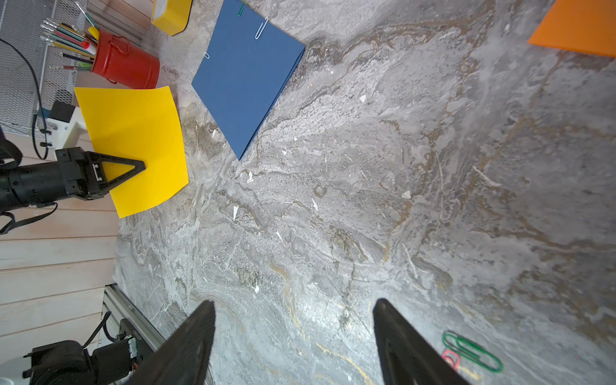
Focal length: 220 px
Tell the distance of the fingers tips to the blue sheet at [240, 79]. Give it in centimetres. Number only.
30.0
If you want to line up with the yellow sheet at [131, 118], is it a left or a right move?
left
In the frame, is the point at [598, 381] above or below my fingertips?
below
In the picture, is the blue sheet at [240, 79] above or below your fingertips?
above
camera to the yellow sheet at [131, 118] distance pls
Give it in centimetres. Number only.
37.7
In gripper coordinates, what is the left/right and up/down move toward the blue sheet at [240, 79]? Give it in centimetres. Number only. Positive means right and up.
-8.1, 8.2
